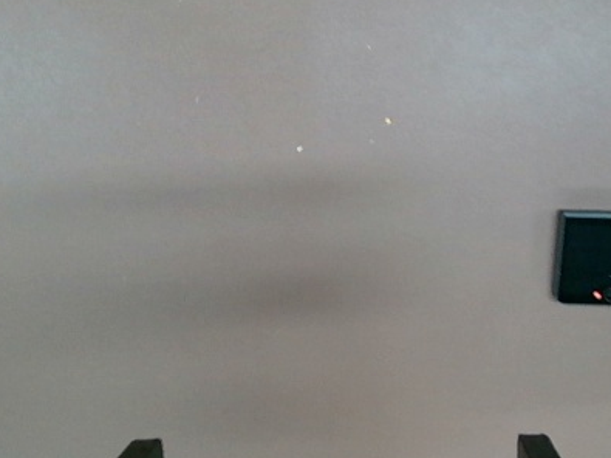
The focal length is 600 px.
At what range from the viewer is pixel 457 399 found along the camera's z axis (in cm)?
55.1

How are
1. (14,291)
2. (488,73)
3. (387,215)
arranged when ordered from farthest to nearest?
(14,291)
(387,215)
(488,73)

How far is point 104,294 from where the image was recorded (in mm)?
591

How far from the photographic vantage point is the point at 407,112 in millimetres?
510

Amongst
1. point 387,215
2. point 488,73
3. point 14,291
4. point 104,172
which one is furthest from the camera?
point 14,291

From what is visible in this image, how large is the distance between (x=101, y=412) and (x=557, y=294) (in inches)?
17.84

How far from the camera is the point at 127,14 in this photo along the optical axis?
53.6 centimetres

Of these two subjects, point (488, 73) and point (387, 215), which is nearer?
point (488, 73)

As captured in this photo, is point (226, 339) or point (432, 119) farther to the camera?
point (226, 339)

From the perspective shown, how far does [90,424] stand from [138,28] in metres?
0.383

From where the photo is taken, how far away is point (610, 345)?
0.517 metres

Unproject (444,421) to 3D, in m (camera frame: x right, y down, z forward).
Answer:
(0.133, 0.184, 0.557)

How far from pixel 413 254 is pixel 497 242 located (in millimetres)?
75

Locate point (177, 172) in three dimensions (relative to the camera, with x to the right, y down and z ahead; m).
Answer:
(-0.113, -0.051, 0.555)

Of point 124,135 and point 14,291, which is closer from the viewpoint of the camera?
point 124,135

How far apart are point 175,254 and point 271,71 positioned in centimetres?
18.8

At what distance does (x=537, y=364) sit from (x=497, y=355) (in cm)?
3.8

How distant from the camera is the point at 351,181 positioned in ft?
1.738

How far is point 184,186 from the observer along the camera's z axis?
1.826ft

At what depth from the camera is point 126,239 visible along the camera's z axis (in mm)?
576

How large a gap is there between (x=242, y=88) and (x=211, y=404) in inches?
11.84

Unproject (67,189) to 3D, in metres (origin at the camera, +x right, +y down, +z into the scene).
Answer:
(-0.215, -0.036, 0.576)

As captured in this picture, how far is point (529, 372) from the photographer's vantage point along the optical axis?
0.534 m
